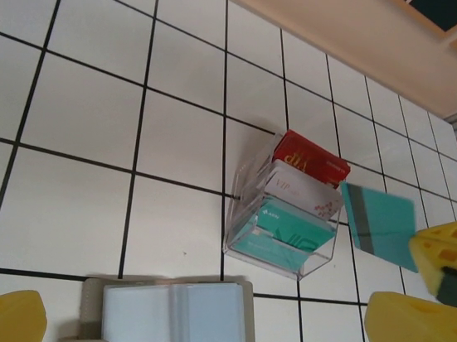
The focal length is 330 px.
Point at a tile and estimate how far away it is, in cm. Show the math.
Pixel: (61, 211)
Edge pixels: (3, 203), (122, 231)
Apparent span = √((122 - 3)² + (231 - 203)²) = 122 px
Physical span ≈ 9.3 cm
Depth = focal length × physical span / apparent span = 330 × 9.3 / 122 = 25.2 cm
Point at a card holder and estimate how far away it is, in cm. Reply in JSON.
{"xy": [177, 332], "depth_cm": 27.2}
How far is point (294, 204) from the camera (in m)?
0.325
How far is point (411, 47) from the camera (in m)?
0.570
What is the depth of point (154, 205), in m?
0.307
